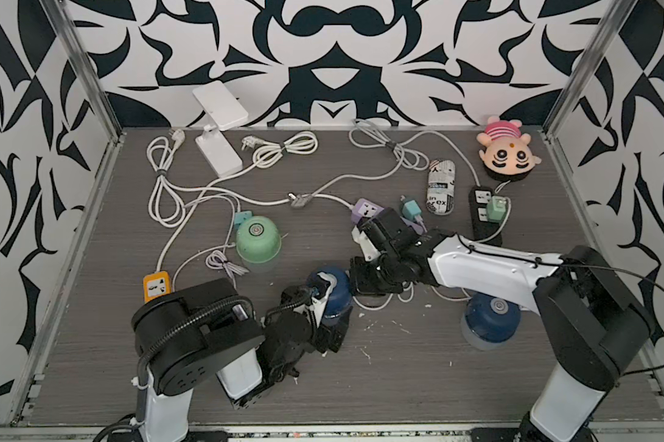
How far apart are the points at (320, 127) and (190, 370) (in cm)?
84.7
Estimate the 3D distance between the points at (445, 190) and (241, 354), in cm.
68.8
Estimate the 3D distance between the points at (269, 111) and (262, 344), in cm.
78.8
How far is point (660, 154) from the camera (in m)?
0.89
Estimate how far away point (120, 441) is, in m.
0.76
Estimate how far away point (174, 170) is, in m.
1.14
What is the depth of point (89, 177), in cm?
116.8
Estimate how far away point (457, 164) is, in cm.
114.4
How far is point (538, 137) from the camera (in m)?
1.23
